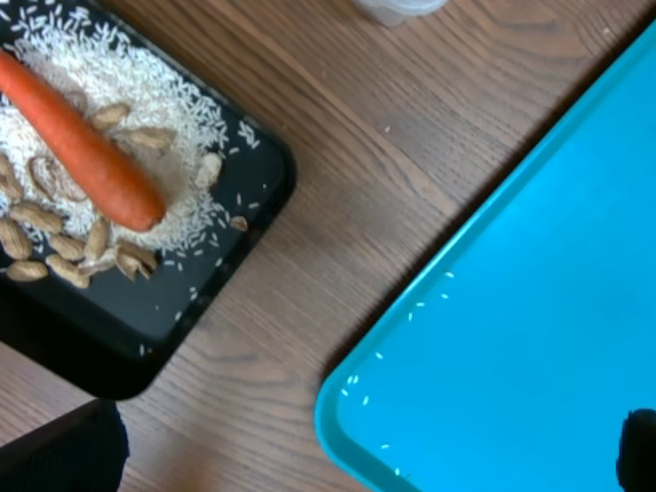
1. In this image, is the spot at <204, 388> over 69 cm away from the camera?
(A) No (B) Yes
(A) No
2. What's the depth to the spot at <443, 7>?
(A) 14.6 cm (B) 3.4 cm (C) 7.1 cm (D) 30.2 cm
(D) 30.2 cm
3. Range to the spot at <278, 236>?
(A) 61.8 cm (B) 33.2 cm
(B) 33.2 cm
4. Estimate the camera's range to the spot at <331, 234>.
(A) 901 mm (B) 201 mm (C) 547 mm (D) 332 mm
(D) 332 mm
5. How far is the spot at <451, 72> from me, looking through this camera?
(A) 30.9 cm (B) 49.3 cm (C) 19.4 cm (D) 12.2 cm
(A) 30.9 cm
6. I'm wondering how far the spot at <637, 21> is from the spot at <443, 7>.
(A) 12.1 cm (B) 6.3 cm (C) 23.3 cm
(A) 12.1 cm
